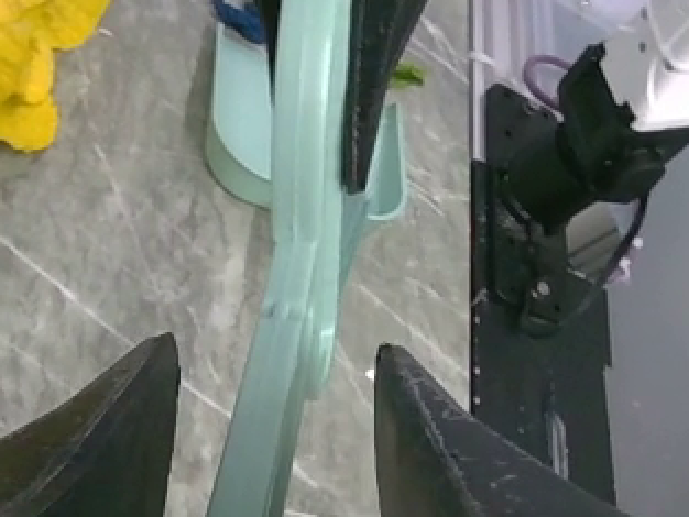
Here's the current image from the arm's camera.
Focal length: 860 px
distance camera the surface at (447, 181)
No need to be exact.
Close to 63cm.
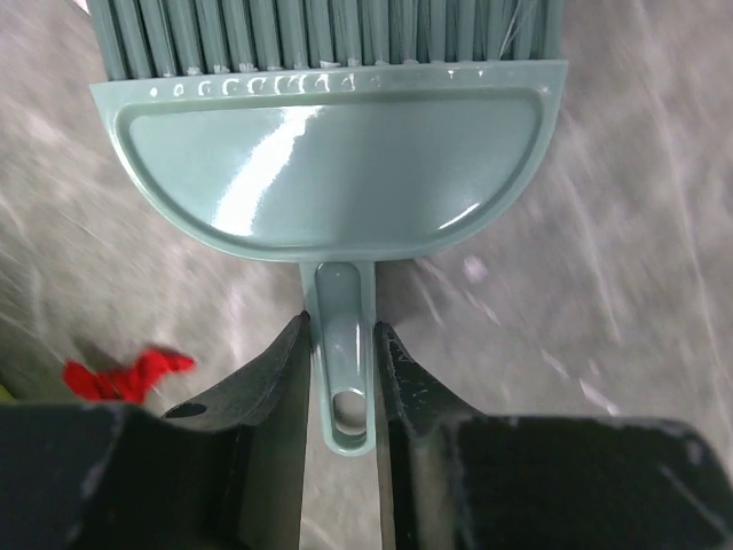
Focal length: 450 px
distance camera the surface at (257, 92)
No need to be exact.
Close to 12cm.
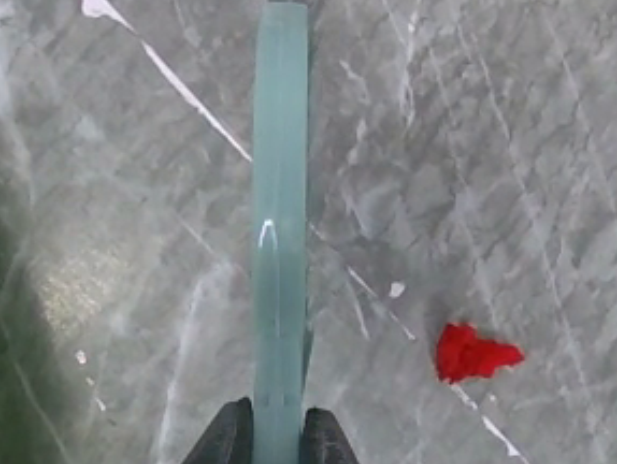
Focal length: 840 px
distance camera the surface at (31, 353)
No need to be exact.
Close to 32cm.
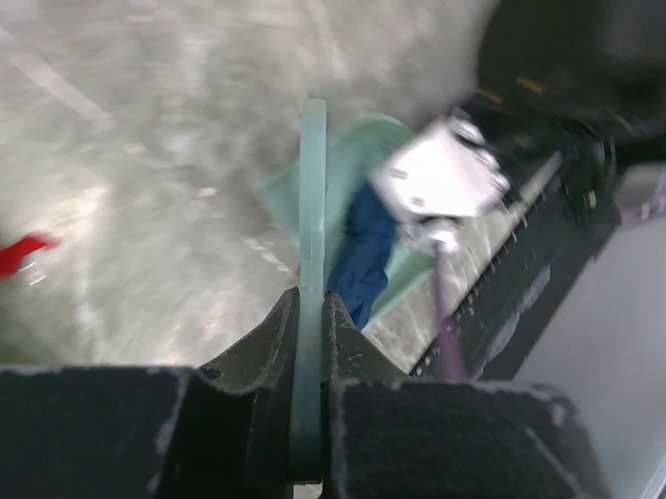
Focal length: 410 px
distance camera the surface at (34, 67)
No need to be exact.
Close to 25cm.
